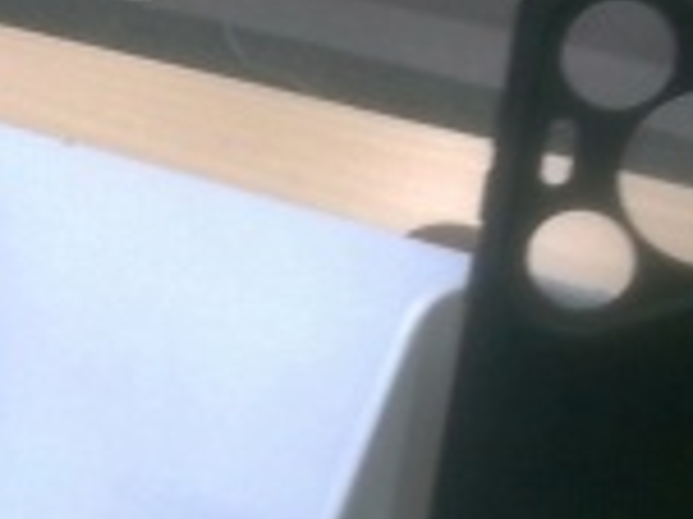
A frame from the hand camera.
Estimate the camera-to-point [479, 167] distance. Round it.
Seen from the camera, point [479, 167] lies at a depth of 16 inches.
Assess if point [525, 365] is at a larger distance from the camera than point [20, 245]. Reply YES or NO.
NO
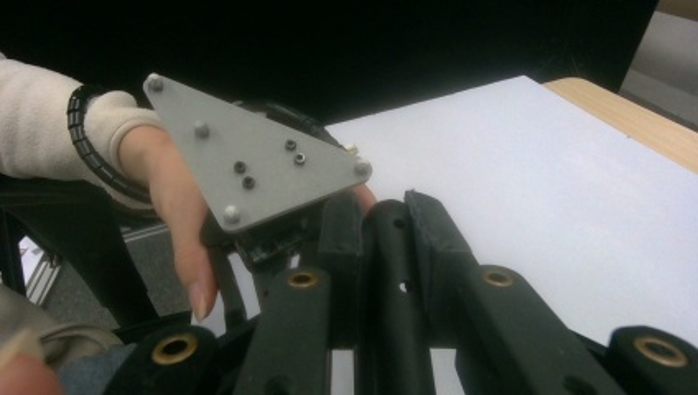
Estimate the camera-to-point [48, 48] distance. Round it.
Seen from the camera, point [48, 48] lies at a depth of 25 inches.
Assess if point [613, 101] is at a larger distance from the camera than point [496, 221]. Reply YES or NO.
YES
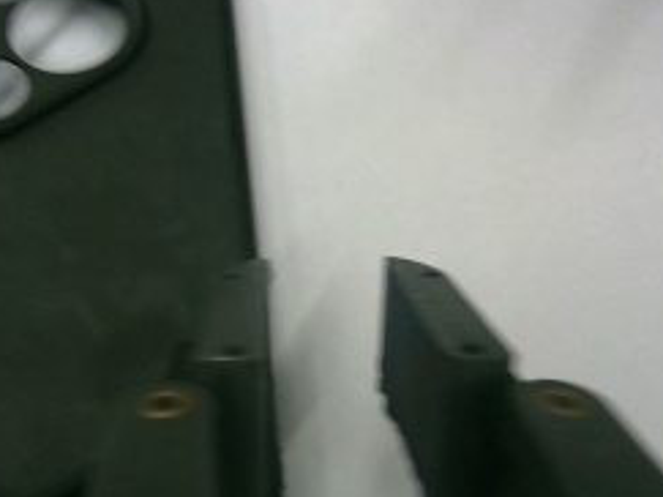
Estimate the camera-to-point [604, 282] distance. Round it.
Seen from the camera, point [604, 282] lies at a depth of 6 inches.
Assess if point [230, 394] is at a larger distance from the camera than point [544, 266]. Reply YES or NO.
NO
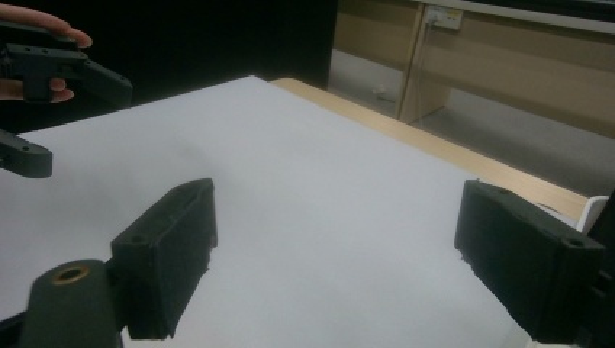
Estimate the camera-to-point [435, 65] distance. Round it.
Seen from the camera, point [435, 65] lies at a depth of 64 inches.
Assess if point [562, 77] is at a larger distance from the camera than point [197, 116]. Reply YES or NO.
YES
